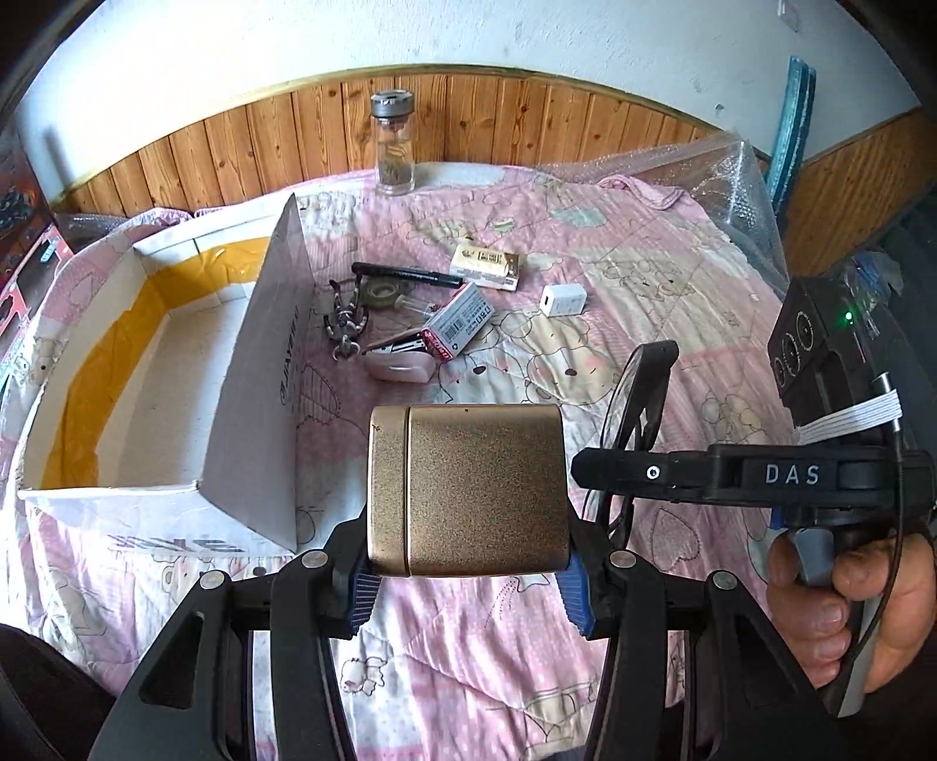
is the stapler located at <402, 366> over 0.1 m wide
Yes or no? No
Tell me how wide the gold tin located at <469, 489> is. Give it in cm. 5.1 cm
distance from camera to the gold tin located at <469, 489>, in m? 0.086 m
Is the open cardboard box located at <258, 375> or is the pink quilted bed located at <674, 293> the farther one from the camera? The pink quilted bed
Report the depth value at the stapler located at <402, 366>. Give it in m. 0.298 m
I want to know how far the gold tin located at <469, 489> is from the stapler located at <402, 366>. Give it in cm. 22.4 cm
